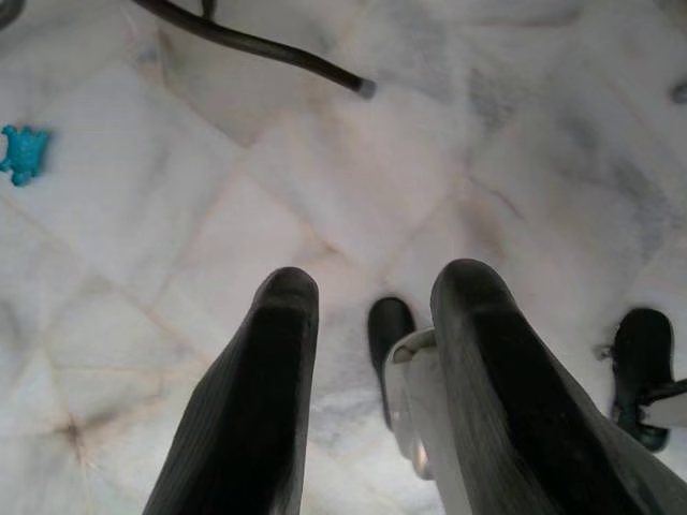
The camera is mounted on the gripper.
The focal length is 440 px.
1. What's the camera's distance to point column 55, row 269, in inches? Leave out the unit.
26.9
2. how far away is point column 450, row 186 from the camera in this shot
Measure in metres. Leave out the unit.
0.641
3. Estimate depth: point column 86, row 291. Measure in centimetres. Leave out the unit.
67.8
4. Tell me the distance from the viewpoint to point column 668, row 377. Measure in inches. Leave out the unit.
22.6
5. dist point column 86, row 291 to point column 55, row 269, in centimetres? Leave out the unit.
6.2
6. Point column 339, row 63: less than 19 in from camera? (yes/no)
no
